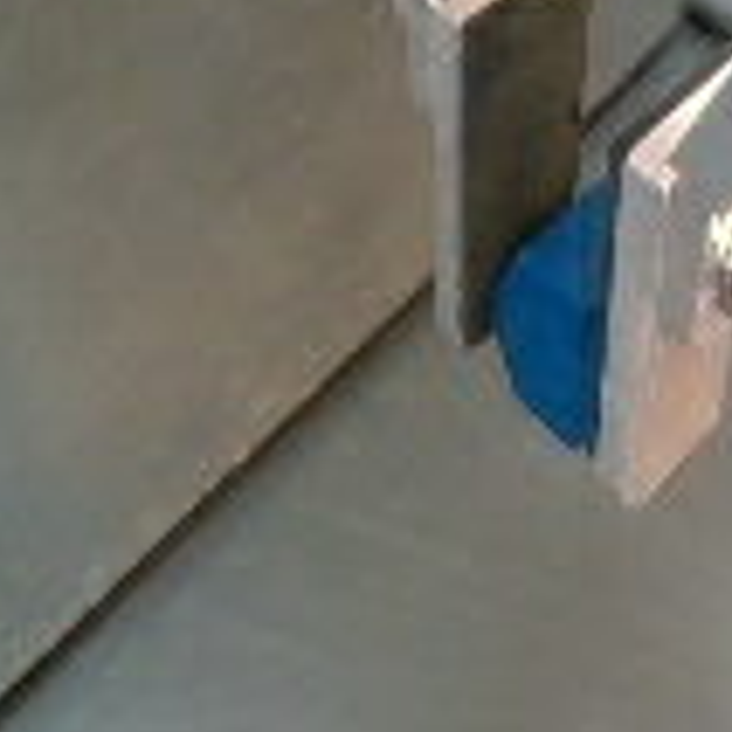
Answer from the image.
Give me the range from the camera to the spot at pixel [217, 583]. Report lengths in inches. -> 10.2 inches
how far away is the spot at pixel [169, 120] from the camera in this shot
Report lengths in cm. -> 26.2 centimetres
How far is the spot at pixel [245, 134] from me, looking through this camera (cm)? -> 27.1 centimetres
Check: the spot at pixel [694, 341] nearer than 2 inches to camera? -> no
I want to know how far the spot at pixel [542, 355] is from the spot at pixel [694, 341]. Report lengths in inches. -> 1.3 inches
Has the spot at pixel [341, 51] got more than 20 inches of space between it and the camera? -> no
